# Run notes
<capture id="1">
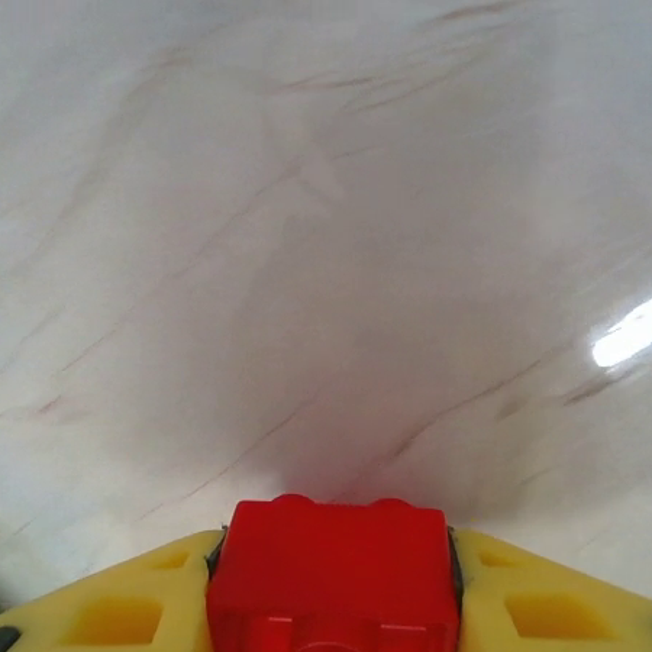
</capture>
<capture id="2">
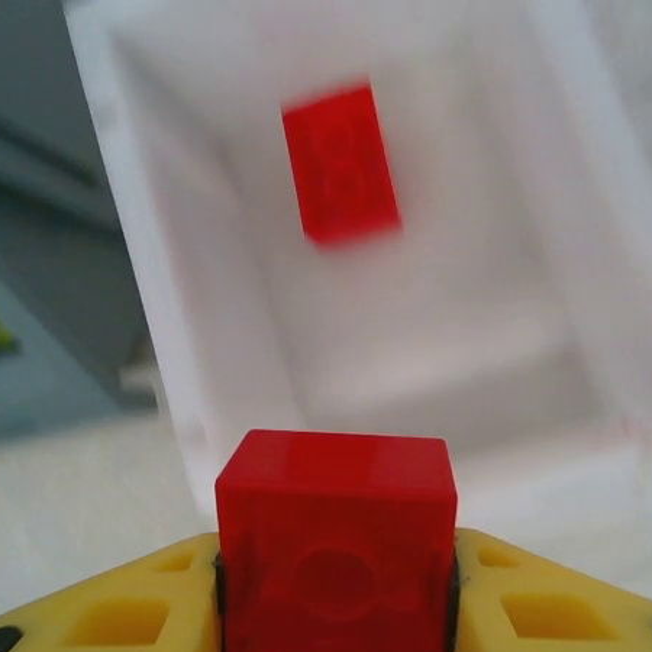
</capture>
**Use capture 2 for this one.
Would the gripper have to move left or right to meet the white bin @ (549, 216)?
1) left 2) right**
2

